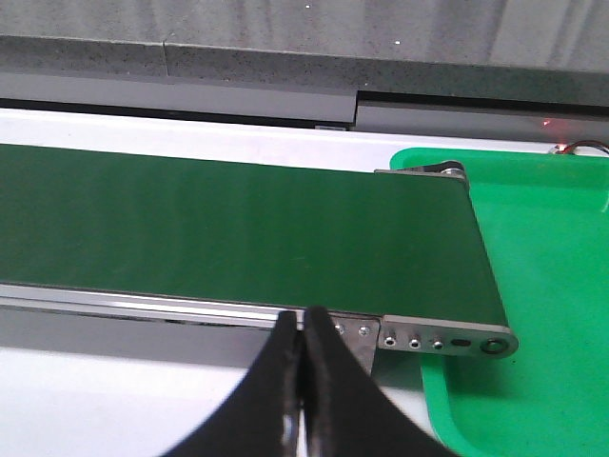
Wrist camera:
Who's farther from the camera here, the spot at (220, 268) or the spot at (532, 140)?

I think the spot at (532, 140).

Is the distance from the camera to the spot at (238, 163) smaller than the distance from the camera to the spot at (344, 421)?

no

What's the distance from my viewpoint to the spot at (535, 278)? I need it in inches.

About 15.7 in.

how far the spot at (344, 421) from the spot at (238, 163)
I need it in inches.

The distance is about 13.6 in.

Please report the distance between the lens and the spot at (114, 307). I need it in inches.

Close to 11.7 in.

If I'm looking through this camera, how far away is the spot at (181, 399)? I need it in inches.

That's 12.3 in.

